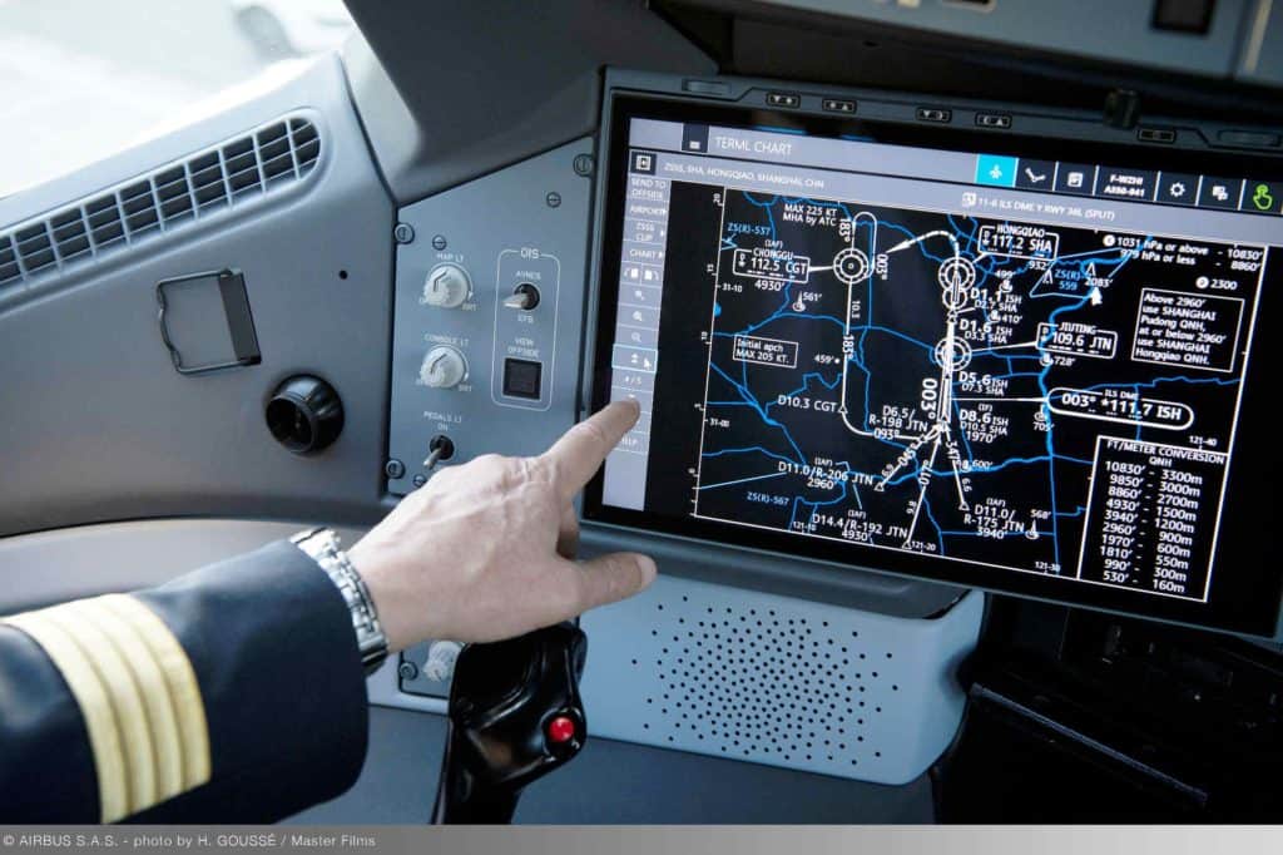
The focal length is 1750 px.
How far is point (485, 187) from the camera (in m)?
0.976
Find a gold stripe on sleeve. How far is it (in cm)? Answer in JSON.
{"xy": [117, 697], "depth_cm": 73.9}
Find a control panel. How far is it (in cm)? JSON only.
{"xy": [488, 315], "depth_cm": 99.0}
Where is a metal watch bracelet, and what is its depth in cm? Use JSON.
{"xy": [350, 591], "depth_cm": 80.4}
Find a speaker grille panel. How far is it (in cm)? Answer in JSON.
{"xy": [777, 681], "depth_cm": 100.8}
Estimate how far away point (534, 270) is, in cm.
97.8
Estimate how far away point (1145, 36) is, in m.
0.734
